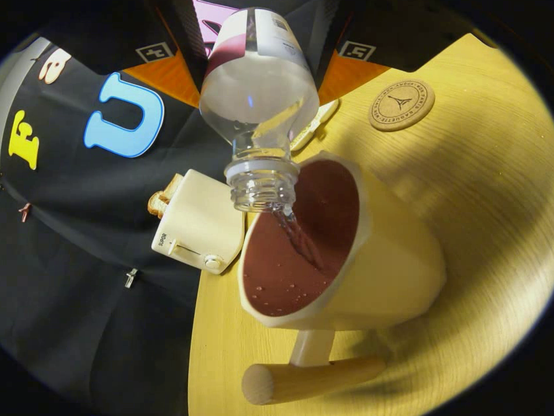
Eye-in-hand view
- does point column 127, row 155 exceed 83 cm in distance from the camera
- No
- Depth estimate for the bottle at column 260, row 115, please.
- Approximately 8.8 cm
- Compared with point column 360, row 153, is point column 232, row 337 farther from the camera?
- Yes
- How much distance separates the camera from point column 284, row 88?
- Approximately 8.5 cm
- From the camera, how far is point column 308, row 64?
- Approximately 9.6 cm
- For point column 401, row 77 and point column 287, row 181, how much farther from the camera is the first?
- Approximately 9.9 cm
